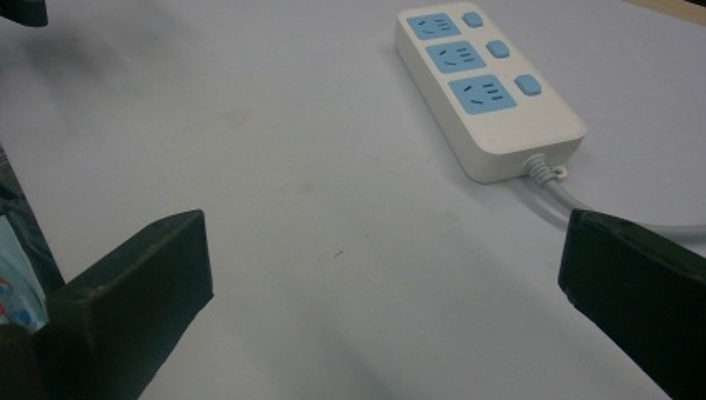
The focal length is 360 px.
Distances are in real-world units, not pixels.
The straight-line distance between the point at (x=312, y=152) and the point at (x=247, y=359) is 0.131 m.
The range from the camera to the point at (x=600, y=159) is 0.232 m.
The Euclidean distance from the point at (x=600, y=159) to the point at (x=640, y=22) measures 0.191 m.
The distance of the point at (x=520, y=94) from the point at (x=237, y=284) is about 0.205 m.
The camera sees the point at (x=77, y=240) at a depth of 0.206 m.
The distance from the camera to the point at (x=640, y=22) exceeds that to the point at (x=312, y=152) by 0.083 m.
